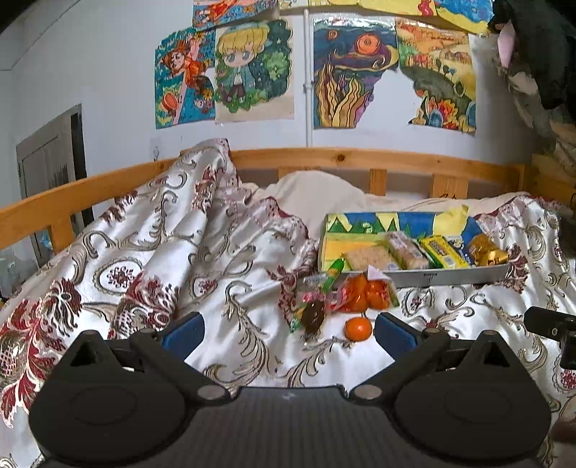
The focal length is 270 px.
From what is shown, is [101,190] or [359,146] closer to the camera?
[101,190]

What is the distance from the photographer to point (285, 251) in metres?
0.504

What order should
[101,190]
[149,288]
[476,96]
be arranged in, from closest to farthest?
[149,288] < [101,190] < [476,96]

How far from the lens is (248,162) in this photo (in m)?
0.748

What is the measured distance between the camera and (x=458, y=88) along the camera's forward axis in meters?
0.591

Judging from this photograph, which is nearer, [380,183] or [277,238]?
[277,238]

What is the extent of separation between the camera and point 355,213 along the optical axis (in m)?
0.625

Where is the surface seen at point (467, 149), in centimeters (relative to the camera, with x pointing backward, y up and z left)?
(-66.4, 31.9, -56.1)

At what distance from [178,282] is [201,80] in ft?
2.432

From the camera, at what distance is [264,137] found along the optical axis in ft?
2.531

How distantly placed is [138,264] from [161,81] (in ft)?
2.593

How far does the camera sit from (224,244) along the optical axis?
49.7 cm

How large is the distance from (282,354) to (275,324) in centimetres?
4.4

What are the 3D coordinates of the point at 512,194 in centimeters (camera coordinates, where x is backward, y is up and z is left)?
(-53.7, 15.7, -61.6)

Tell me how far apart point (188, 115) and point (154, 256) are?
66.5cm

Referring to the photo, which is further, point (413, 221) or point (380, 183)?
point (380, 183)

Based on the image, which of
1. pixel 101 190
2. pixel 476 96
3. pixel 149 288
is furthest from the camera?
pixel 476 96

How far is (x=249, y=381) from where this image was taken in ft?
0.738

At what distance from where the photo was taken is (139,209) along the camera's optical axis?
43.5 cm

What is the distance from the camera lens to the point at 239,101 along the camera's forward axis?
73.5 cm

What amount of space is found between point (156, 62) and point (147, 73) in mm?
57

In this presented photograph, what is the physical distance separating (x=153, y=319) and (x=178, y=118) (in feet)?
2.579

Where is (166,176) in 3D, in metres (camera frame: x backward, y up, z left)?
(-0.503, 0.155, 0.259)
